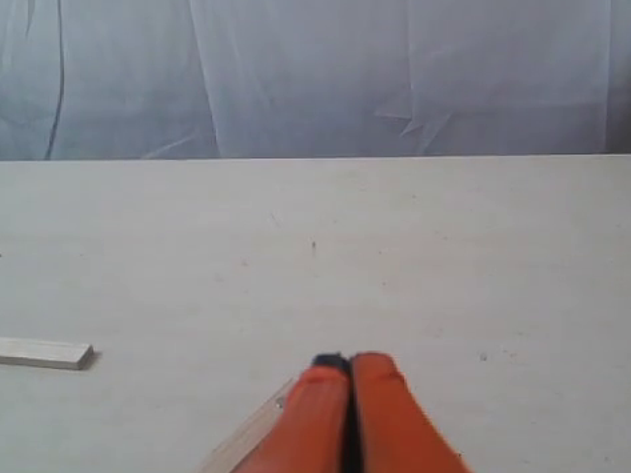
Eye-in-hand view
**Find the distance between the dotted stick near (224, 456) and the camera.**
14.4 in

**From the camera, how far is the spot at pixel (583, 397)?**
15.0 in

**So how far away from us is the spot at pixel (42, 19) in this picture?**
33.2 in

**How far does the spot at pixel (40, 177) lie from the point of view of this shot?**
29.5 in

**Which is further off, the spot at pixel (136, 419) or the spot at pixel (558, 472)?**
the spot at pixel (136, 419)

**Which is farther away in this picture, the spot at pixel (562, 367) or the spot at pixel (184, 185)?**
the spot at pixel (184, 185)

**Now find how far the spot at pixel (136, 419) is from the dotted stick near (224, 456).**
2.6 in

